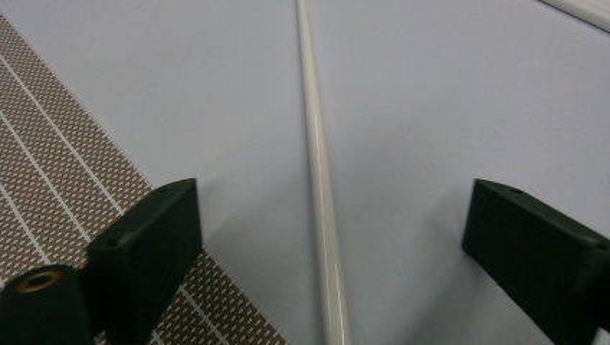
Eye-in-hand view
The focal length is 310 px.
Distance from pixel (425, 89) to pixel (361, 109)? Use mm.
30 millimeters
What is the distance between the camera and pixel (590, 112)? Use mm.
126 millimeters
What's the distance from my viewpoint to pixel (425, 89)? Use mm.
134 millimeters
If I'm looking through this camera, how far away is pixel (491, 158)? Use mm.
117 millimeters
100 millimeters — is pixel (52, 74) closer than that to the camera?
nope
farther from camera: pixel (269, 219) or pixel (361, 109)?
pixel (361, 109)
Work out how far pixel (65, 127) is from the camera's viewpoint. Use mm.
126 millimeters
